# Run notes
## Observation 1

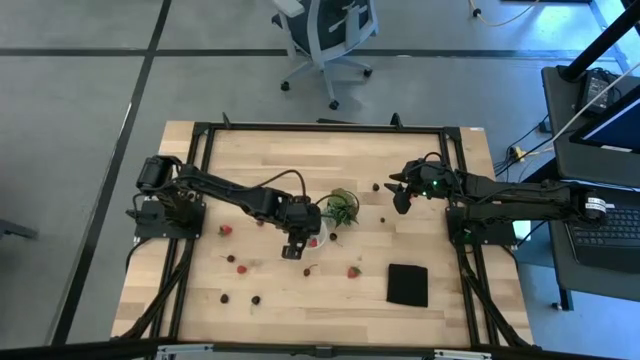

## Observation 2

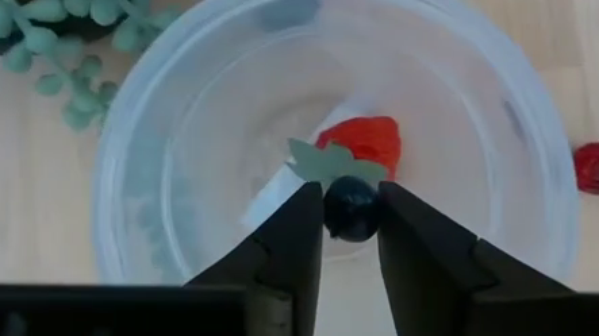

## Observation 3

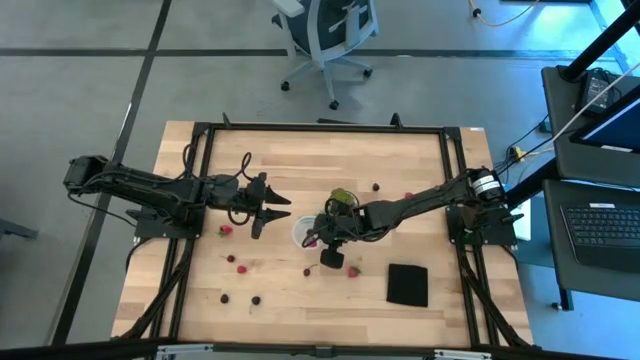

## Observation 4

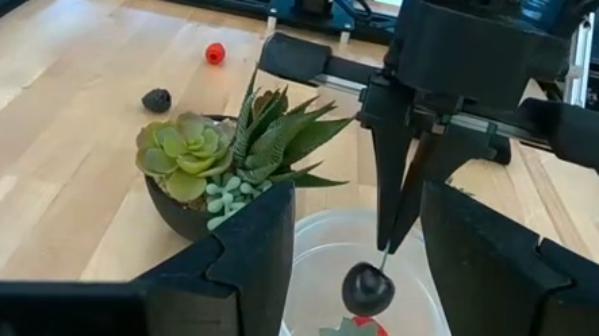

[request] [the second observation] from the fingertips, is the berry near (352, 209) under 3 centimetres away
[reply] yep
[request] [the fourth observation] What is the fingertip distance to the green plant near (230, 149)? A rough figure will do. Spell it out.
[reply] nineteen centimetres
